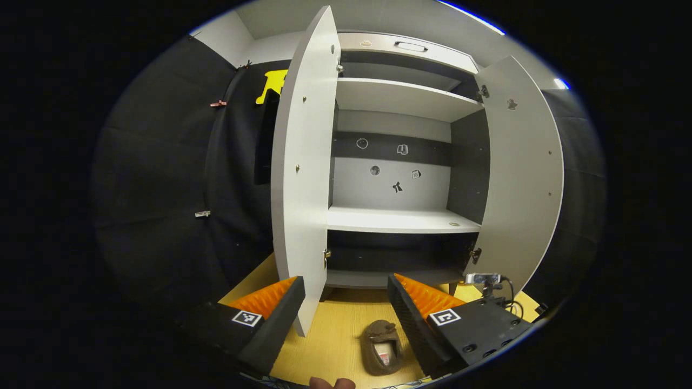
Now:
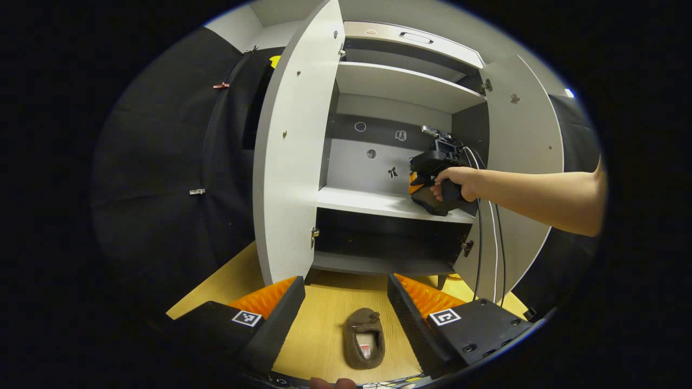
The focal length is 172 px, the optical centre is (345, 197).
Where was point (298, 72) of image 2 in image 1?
[304, 98]
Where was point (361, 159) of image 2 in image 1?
[365, 176]
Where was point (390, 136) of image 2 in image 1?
[392, 151]
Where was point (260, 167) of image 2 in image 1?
[279, 206]
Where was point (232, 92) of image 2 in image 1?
[230, 111]
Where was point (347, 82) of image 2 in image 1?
[346, 99]
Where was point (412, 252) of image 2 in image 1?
[423, 263]
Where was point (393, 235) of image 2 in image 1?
[402, 248]
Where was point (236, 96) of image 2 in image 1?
[234, 114]
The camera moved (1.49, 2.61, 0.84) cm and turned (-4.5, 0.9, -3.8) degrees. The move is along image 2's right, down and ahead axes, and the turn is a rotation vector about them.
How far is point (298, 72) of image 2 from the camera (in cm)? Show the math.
Match in image 1: (304, 98)
Lens distortion: too large to triangulate
Estimated depth ≈ 15.8 cm
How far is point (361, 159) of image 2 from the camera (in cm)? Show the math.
Match in image 1: (365, 176)
Lens distortion: small
Without the rotation = (365, 176) rotated by (4.5, -0.9, 3.8) degrees = (364, 163)
Shift in y = 163 − 159 = 4 px, too small to triangulate
Estimated depth ≈ 65.3 cm
